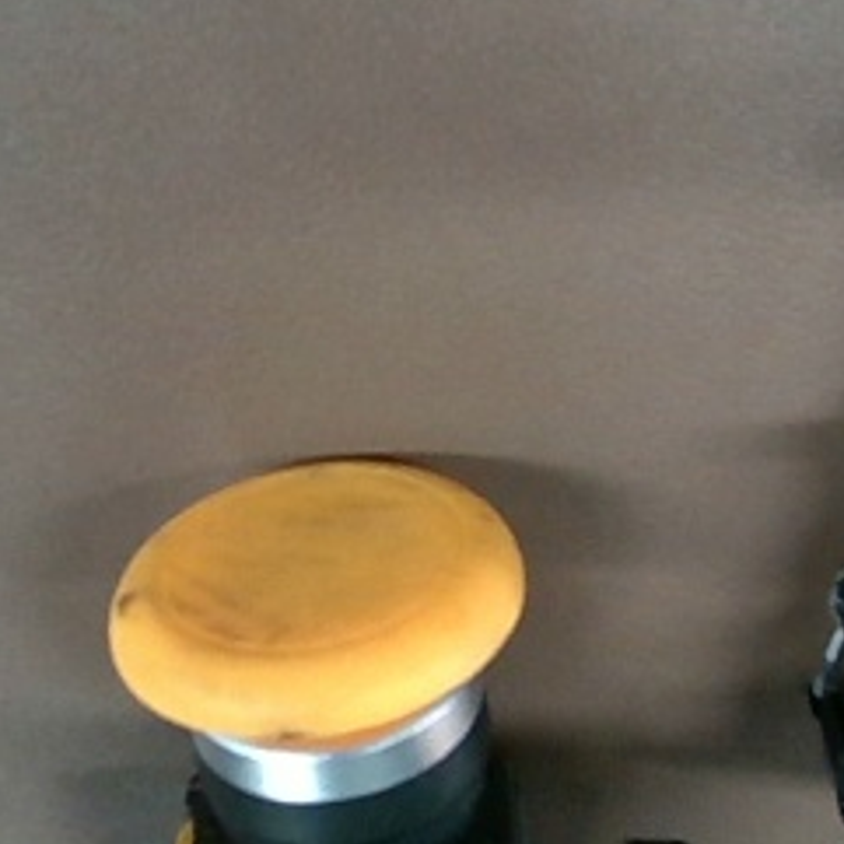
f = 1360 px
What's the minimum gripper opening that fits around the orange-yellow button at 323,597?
3.7 cm
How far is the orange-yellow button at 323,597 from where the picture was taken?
12.1 cm
